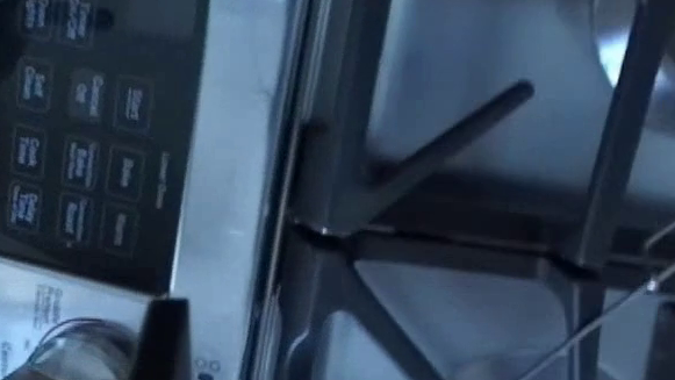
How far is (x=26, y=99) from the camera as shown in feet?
1.067

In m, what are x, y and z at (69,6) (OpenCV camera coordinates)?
(-0.101, -0.069, 0.316)

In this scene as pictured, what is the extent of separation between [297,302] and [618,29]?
0.495 ft

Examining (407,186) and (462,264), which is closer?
(407,186)

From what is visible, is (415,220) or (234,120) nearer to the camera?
(234,120)

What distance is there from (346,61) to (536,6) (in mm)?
77

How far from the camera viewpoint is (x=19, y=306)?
33.6 cm

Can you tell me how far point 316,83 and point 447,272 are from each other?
0.094 meters

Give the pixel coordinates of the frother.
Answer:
(528, 378)

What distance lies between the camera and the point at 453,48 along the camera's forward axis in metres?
0.324

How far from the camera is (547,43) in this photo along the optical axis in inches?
13.02

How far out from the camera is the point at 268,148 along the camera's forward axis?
306mm

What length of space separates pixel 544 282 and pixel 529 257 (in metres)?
0.016

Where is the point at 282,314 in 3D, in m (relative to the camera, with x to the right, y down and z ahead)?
(-0.021, 0.047, 0.322)

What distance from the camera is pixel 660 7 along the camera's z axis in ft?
1.000

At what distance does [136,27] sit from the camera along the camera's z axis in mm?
312

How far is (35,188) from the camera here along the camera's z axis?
1.085 feet
